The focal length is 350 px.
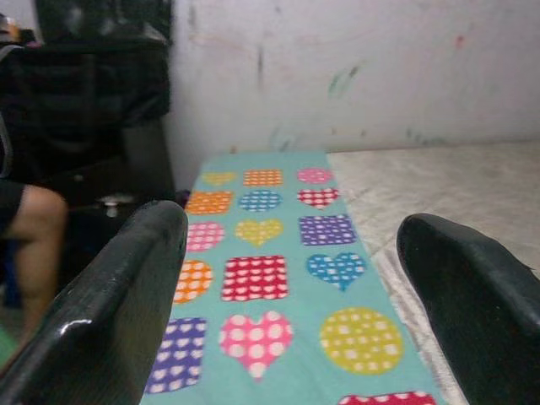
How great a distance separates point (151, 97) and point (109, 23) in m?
0.386

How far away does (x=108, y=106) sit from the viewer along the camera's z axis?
2.986ft

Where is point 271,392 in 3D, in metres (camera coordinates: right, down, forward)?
(-0.003, 0.271, 0.492)

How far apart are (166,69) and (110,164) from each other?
0.329 m

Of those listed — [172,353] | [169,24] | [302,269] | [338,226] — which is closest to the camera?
[172,353]

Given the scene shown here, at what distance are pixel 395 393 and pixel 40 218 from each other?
2.957ft

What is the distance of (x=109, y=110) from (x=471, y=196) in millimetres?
1028

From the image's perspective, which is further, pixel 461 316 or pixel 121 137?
pixel 121 137

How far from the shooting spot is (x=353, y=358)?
1.749 feet

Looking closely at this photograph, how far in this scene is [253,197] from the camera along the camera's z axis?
3.393 ft

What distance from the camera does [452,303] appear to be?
7.7cm

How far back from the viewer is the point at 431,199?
97.5 cm

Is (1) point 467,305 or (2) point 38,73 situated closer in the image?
(1) point 467,305

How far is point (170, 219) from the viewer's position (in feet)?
0.289

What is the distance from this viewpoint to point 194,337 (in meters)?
0.589

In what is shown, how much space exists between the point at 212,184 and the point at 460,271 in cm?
107.3

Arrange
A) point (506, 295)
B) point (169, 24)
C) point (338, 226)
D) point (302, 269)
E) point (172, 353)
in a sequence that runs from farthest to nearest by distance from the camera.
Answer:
point (169, 24) > point (338, 226) > point (302, 269) > point (172, 353) > point (506, 295)

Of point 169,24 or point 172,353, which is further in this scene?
point 169,24

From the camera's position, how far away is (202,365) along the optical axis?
0.540 metres

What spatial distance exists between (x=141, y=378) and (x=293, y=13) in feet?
4.260

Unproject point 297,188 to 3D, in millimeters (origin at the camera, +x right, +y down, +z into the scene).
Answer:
(75, -45, 1071)

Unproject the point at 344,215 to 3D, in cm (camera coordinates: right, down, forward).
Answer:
(19.0, 3.3, 92.1)

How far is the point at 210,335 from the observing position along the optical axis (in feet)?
1.943
